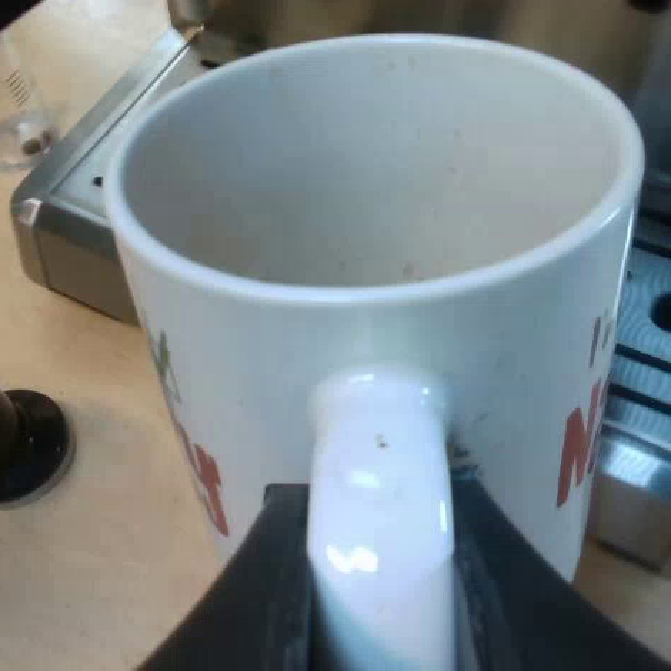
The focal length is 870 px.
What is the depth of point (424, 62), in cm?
16.4
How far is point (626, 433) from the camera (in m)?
0.290
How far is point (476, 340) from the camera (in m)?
0.117
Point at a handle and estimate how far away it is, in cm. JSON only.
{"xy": [381, 506], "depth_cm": 9.5}
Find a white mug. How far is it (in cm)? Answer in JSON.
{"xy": [371, 229], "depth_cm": 18.6}
